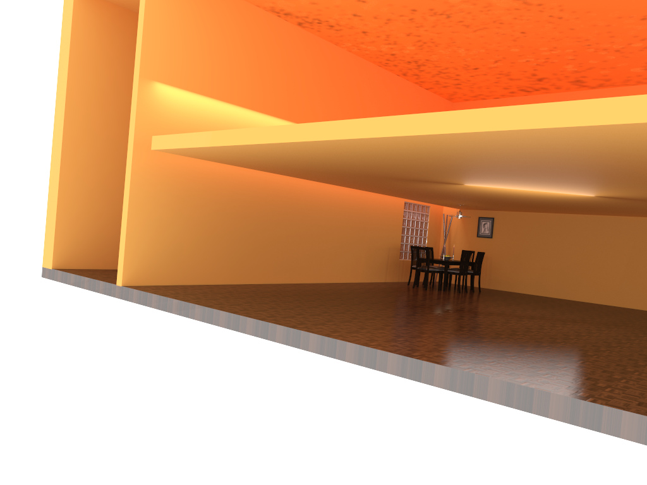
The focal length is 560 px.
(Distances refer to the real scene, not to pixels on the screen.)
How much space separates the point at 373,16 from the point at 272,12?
5.08 feet

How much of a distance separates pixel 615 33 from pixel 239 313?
6.87 meters

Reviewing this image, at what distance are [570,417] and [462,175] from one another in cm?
359

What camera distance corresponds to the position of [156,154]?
24.0 feet

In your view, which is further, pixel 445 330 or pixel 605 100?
pixel 445 330

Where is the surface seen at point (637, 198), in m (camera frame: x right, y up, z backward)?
(4.15, 0.58, -7.40)

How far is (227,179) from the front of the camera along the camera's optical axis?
824 centimetres

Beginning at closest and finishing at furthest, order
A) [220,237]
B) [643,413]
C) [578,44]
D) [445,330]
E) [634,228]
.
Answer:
1. [643,413]
2. [445,330]
3. [220,237]
4. [578,44]
5. [634,228]

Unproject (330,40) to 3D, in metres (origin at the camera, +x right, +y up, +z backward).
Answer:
(0.11, 3.46, -9.61)

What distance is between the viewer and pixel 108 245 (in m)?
9.06

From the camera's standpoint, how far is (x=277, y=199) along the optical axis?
9029 millimetres

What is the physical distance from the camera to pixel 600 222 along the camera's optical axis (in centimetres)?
1087

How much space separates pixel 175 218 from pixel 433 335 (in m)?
3.96

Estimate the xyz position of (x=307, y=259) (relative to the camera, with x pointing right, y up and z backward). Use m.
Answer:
(-0.28, -0.29, -9.69)

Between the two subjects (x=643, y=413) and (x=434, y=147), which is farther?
(x=434, y=147)

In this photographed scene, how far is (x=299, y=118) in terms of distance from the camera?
9275 millimetres

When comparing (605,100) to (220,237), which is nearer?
(605,100)

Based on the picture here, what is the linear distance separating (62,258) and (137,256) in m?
2.03

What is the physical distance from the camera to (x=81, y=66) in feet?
27.9

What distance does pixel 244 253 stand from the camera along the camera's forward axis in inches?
339

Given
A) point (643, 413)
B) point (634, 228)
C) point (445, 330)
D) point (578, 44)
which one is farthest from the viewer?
point (634, 228)

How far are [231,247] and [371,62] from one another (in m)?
4.73

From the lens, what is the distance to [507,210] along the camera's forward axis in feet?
38.9
